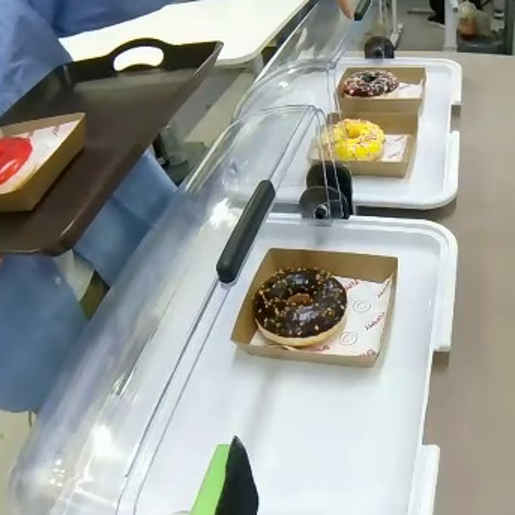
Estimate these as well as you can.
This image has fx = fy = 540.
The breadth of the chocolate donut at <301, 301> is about 96 mm.
